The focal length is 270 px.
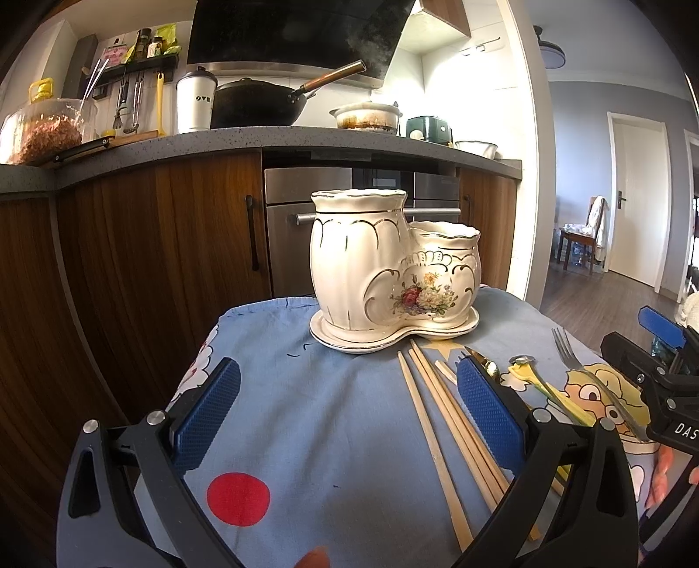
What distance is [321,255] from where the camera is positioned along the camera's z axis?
222mm

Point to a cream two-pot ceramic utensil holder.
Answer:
(393, 271)

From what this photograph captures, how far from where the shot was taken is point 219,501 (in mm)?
103

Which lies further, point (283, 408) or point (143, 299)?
point (143, 299)

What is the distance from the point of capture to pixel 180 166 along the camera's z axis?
39.7 centimetres

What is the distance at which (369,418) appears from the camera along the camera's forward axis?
0.584 ft

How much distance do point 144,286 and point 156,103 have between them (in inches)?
31.30

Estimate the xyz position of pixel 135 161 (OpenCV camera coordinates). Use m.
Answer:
(-0.374, -0.223, 0.329)

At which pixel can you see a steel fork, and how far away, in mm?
(571, 360), 207 mm

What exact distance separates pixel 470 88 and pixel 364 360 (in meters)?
1.393

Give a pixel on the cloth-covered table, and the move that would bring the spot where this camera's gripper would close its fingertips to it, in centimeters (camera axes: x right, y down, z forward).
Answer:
(306, 415), offset (-2.8, 5.9, 4.7)

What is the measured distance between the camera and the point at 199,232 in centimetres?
45.6

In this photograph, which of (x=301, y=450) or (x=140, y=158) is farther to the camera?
(x=140, y=158)

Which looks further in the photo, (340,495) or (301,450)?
(301,450)

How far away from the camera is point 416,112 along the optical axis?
4.007 ft

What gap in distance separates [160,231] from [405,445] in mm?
516

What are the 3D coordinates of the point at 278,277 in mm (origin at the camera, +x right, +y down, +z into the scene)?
(-146, -20, 567)

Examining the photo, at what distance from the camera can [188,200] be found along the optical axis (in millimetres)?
426

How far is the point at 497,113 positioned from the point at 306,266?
3.638 ft

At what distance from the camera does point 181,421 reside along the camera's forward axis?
6.3 centimetres
